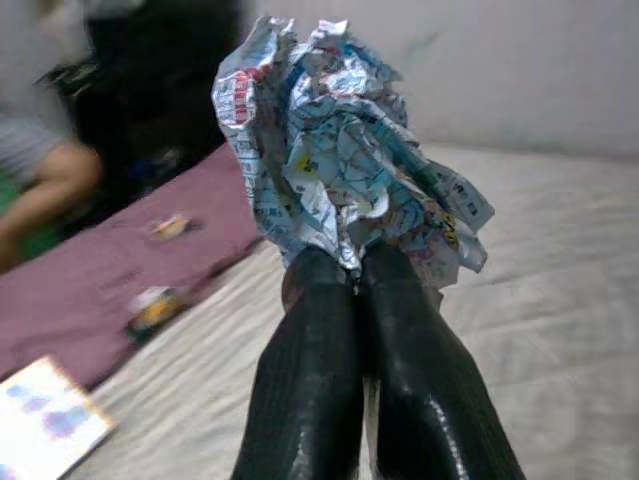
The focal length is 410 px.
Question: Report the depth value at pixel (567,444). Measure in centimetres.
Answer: 49.1 cm.

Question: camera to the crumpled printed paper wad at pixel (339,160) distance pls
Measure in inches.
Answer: 4.3 in.

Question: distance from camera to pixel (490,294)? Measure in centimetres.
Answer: 72.9 cm.

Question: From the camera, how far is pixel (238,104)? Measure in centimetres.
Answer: 10.7 cm.

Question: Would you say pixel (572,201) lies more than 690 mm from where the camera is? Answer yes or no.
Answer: Yes.

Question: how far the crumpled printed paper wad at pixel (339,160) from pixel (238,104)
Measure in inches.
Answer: 1.2 in.

